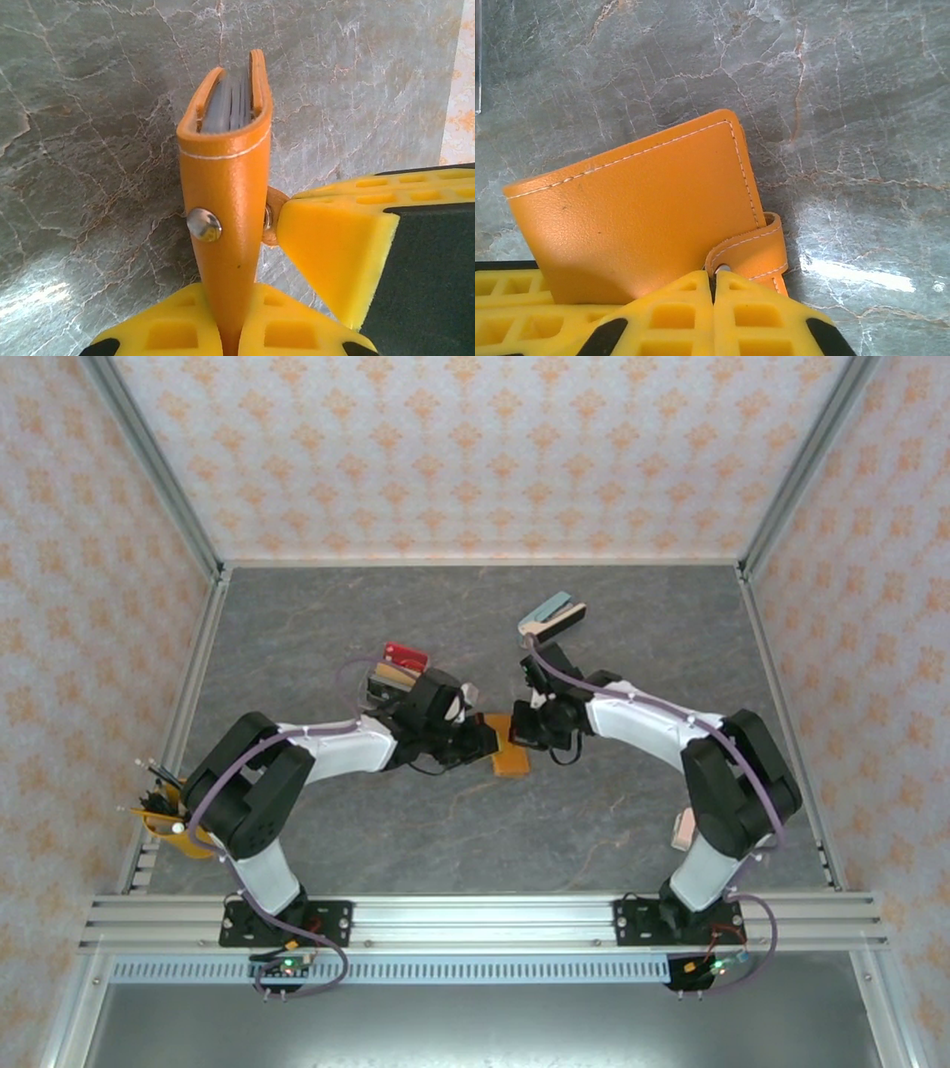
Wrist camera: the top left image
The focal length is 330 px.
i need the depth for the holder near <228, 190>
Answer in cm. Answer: about 5.2 centimetres
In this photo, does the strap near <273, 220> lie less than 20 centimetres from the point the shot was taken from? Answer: yes
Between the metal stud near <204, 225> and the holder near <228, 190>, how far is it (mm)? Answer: about 7 millimetres
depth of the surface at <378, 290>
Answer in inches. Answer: about 3.2 inches
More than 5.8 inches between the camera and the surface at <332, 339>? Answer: no
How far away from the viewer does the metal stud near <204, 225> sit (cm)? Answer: about 5.3 centimetres
